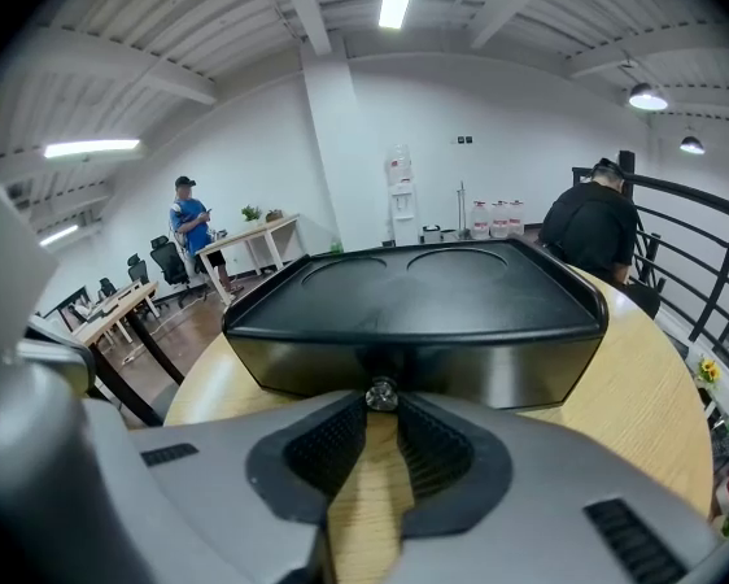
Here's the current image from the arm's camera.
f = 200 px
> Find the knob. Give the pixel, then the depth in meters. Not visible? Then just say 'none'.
(380,395), 0.10 m
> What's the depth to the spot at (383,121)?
1.98 m or so.
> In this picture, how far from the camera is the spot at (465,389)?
Roughly 0.10 m from the viewpoint.
